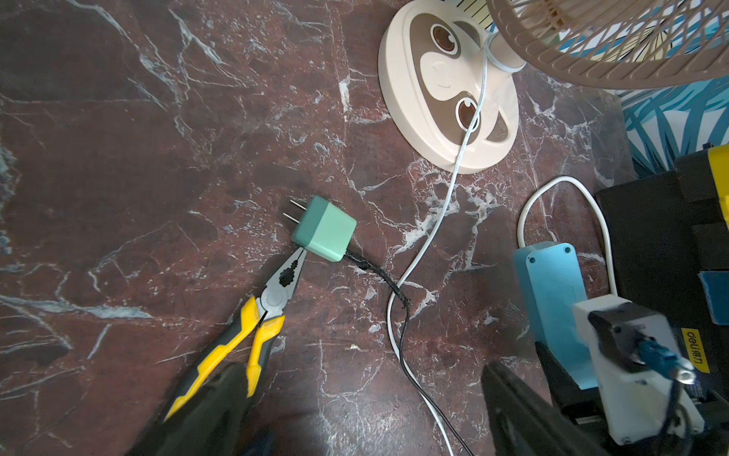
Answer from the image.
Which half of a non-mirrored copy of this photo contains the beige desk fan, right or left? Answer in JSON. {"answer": "right"}
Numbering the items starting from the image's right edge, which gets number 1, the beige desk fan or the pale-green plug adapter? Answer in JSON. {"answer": "the beige desk fan"}
